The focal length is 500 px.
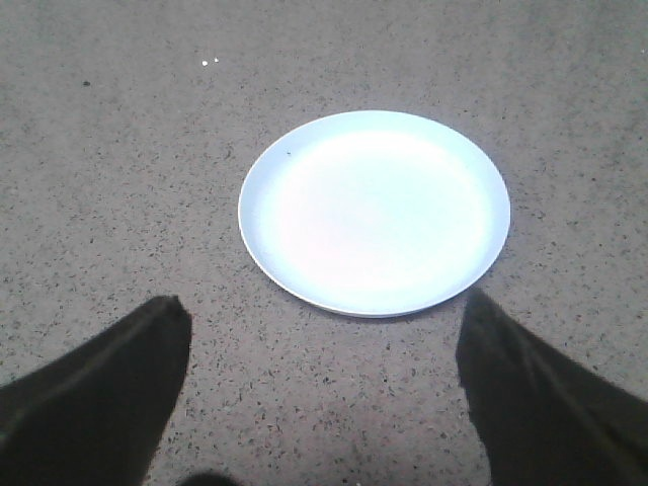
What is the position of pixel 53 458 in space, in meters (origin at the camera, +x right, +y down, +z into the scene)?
(-0.038, 0.033, 0.070)

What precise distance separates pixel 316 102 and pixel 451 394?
0.28m

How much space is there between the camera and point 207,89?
46.6cm

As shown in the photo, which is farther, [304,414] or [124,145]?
[124,145]

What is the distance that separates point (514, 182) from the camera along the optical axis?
371 mm

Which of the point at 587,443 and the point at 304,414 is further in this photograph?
the point at 304,414

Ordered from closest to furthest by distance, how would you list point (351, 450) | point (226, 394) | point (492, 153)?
point (351, 450) < point (226, 394) < point (492, 153)

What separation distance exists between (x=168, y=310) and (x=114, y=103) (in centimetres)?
41.1

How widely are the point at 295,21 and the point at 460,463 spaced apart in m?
0.45

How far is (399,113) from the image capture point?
0.40 m

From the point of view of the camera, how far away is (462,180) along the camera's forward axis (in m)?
0.37

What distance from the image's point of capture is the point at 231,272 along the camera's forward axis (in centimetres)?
33.3

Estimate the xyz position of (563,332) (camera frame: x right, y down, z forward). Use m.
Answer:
(0.139, 0.065, 0.292)

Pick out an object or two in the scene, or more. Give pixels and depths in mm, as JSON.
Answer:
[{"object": "plate", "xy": [375, 210], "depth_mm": 361}]

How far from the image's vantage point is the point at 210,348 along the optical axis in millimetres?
298

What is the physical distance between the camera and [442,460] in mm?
253

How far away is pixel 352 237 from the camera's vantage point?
1.136 ft

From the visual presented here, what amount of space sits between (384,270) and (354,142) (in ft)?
0.40
